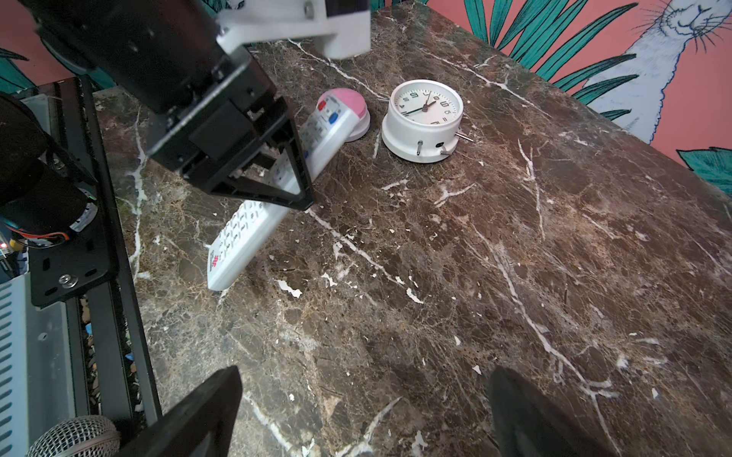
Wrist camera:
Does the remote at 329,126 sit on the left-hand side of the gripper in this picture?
Yes
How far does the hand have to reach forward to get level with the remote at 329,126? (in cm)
13.7 cm
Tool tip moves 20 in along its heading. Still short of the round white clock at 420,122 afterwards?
No
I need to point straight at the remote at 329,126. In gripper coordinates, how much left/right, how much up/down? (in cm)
Left 2.2 cm and up 7.1 cm
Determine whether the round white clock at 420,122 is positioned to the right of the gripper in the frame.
Yes
